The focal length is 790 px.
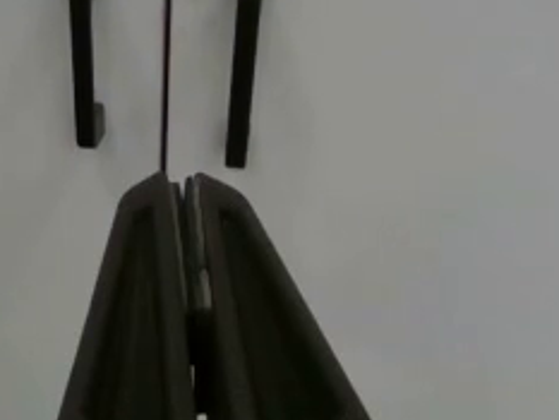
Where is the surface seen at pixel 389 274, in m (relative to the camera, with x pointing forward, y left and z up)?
(0.487, -0.061, -0.039)

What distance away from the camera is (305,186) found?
0.45 m

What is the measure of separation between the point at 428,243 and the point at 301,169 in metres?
0.09

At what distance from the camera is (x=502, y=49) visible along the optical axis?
41.4cm

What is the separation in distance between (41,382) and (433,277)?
273 mm

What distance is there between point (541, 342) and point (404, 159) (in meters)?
0.16

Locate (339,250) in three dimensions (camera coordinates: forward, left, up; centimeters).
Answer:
(47.9, -3.1, -2.4)

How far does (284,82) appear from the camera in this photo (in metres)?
0.42

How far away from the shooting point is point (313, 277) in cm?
48.8

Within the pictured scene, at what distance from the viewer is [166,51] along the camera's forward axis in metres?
0.41

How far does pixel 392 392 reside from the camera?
0.54 m

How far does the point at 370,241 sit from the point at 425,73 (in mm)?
105

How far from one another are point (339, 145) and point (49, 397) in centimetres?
27.8

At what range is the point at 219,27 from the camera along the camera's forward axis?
40.4cm

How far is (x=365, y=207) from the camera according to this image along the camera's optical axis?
46.3 cm

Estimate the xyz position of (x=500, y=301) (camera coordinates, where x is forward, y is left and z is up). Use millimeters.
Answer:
(498, -126, -54)

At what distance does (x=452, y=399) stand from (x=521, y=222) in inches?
5.50

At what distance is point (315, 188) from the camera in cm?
45.6
